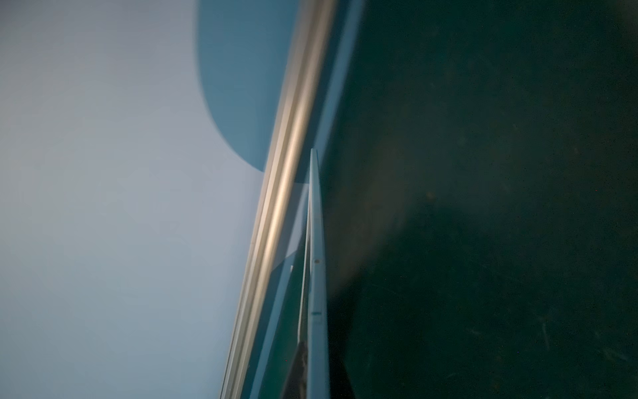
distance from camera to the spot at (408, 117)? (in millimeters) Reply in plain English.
The spot at (408, 117) lies at roughly 221 mm from the camera.
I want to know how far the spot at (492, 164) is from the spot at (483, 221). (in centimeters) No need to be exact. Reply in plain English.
The real-world distance between the spot at (492, 164) and the spot at (483, 221) is approximately 4 cm.
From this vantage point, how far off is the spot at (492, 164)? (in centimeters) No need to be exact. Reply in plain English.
The spot at (492, 164) sits 16 cm from the camera.
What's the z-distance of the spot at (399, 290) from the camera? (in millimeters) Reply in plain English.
The spot at (399, 290) sits 216 mm from the camera.
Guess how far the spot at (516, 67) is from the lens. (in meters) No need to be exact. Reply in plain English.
The distance from the camera to the spot at (516, 67) is 0.15 m.
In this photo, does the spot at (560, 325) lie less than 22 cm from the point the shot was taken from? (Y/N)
Y
